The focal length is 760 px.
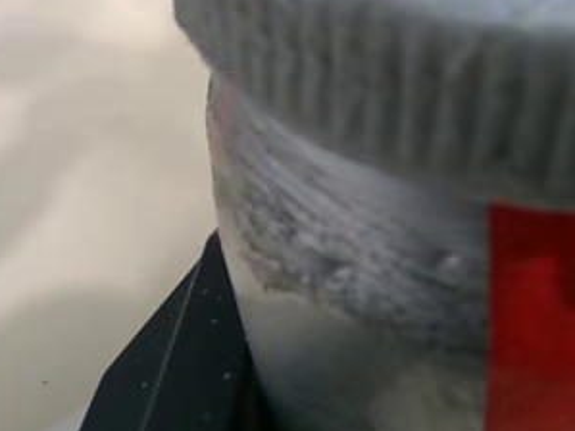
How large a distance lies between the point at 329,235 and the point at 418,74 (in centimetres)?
1.4

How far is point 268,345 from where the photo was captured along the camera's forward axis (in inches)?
2.44

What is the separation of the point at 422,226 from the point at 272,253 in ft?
0.04

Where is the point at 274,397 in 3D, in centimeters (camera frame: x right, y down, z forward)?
(-0.1, 1.5, 6.6)

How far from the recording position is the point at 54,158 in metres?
0.28

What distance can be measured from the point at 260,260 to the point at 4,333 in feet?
0.63

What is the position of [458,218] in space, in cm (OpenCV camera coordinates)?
(1.1, 0.0, 5.0)

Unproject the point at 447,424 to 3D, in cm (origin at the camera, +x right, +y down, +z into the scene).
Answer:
(1.2, 1.5, 5.5)

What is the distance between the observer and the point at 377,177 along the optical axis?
0.05 metres

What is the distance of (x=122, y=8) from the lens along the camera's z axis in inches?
13.50

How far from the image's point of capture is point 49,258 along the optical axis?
0.25 m

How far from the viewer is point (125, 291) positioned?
0.24m

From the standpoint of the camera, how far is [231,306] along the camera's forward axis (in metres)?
0.07

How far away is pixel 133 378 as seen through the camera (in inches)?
2.69

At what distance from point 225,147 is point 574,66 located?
2.7 cm

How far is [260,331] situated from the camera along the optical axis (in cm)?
6.2
